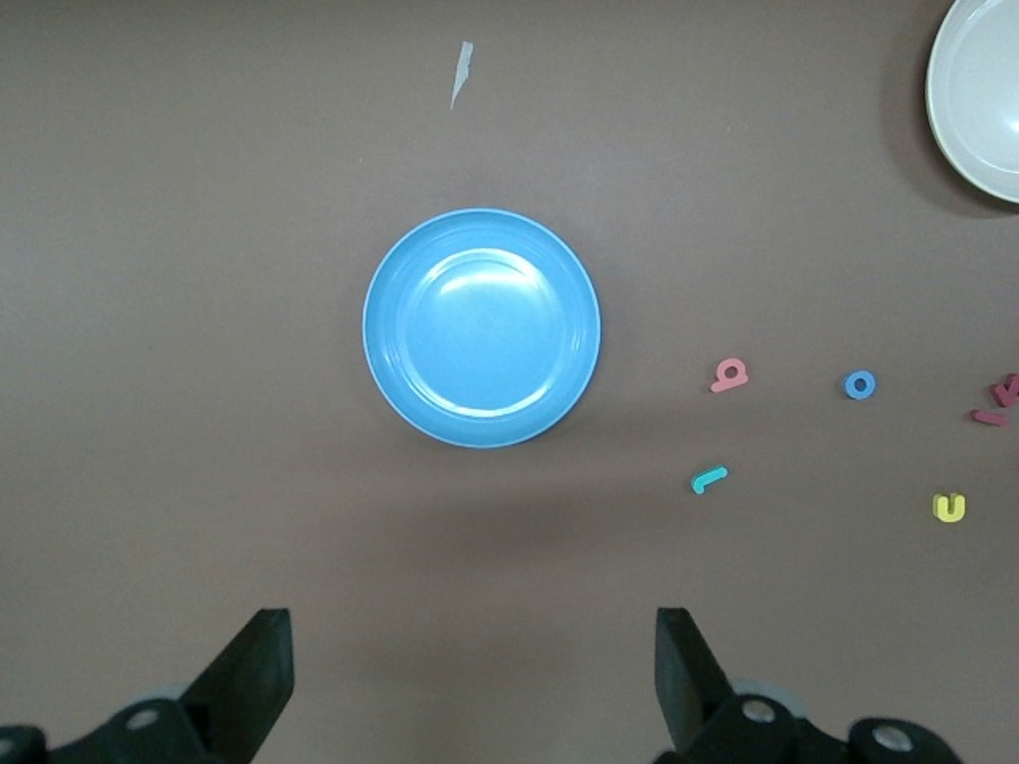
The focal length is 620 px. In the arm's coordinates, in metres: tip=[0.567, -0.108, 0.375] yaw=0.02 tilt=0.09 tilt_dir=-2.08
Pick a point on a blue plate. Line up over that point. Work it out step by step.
Blue plate: at (483, 322)
Spot straight below the gripper: (523, 387)
Error right in the picture ~ -0.034 m
Error up in the picture ~ 0.057 m
Picture right, in the arm's axes = (cos(yaw), sin(yaw)) = (cos(0.02), sin(0.02)) = (1.000, 0.020)
Picture up, in the arm's axes = (-sin(yaw), cos(yaw)) = (-0.020, 1.000)
Move = error right * picture right + error up * picture up = -0.034 * (1.000, 0.020) + 0.057 * (-0.020, 1.000) = (-0.035, 0.056) m
Target = tip + move = (0.567, -0.108) + (-0.035, 0.056) = (0.532, -0.052) m
Length of the move = sqrt((-0.035)**2 + 0.056**2) = 0.066 m
Lined up before moving (within 0.02 m)? 0.066 >= 0.02, so no
